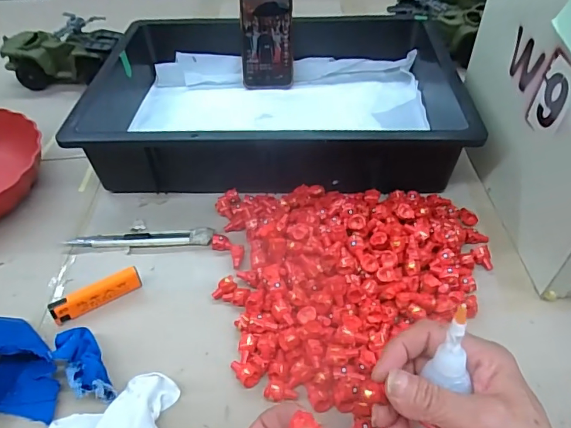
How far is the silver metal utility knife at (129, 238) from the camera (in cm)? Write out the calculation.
Edge pixels: (65, 241), (212, 236)
True size across the view ≈ 15.8 cm
Size in pixels = √((212 − 65)² + (241 − 236)²) = 147 px
Focal length ≈ 440 px
Distance from the camera = focal length × true size / size in pixels = 440 × 15.8 / 147 = 47.3 cm
